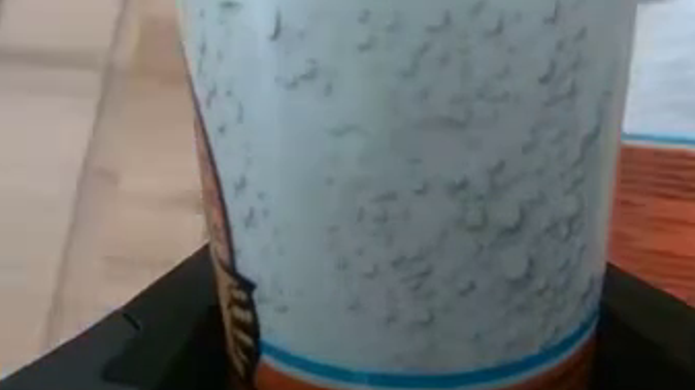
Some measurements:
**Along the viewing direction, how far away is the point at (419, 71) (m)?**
0.056 m

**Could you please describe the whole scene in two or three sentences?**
A pale, rounded container with a pattern of droplet-like marks fills the middle of the view, with a blue stripe and an orange-brown band near its bottom. Dark shapes, which may be gripper fingers, are on either side of it at the lower edge. Behind it are a light brown, wood-like surface on the left and a white and orange-brown area with a blue line on the right.

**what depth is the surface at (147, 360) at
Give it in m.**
0.065 m

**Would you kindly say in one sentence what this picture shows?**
The picture shows a close-up of a pale container with droplet-like marks and a blue stripe near its base, between dark shapes at the lower edge of the view.

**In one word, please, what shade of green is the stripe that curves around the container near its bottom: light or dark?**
Blue

